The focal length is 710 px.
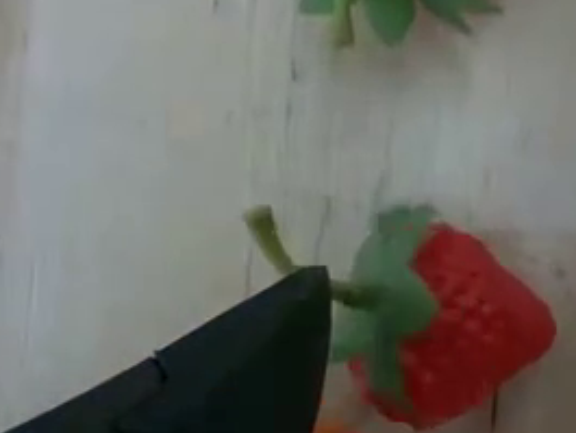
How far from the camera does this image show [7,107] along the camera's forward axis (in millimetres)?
150

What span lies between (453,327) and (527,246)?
1.26 inches

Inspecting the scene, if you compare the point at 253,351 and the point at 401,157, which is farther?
the point at 401,157

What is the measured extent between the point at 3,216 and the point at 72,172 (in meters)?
0.015

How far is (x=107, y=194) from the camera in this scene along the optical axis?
144mm

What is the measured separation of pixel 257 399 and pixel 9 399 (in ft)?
0.257

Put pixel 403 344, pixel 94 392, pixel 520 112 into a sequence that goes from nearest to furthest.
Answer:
pixel 94 392 → pixel 403 344 → pixel 520 112

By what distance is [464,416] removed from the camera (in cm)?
12.7

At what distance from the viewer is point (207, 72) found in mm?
143

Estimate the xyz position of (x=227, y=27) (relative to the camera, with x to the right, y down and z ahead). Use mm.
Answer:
(-11, -37, 144)

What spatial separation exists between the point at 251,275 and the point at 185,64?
43 mm

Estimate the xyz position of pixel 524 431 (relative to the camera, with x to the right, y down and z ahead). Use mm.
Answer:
(43, 39, 124)

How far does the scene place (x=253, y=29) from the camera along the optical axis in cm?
14.2

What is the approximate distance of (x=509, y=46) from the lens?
0.432ft

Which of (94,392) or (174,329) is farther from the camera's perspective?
(174,329)

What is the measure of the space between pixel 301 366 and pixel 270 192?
0.050 m

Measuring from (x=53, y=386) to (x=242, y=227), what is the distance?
4.4 centimetres

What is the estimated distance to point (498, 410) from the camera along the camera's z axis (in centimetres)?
12.5

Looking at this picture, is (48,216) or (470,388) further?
(48,216)

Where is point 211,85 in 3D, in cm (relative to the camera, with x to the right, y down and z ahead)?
(-1.4, -2.6, 14.3)

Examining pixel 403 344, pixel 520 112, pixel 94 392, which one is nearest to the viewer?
pixel 94 392

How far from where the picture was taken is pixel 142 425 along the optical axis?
0.066 meters

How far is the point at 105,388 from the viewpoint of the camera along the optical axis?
75 mm
